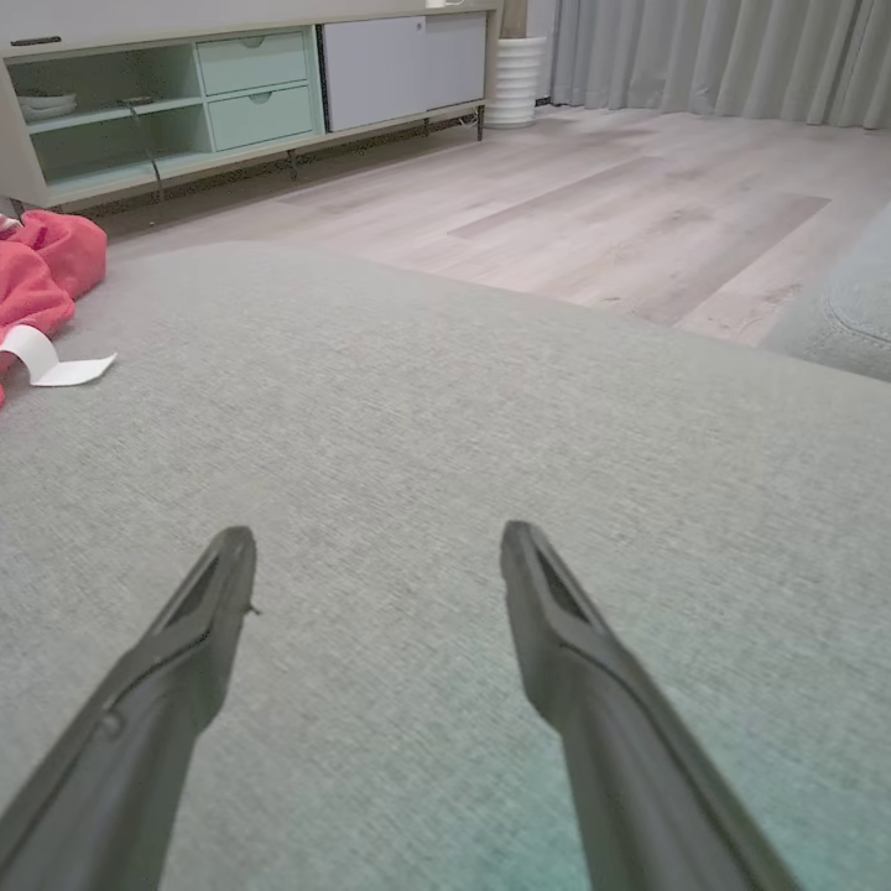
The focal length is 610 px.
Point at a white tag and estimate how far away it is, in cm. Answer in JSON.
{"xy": [51, 373], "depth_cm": 28.4}
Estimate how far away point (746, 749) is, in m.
0.116
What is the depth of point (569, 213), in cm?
173.3
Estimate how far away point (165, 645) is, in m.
0.081
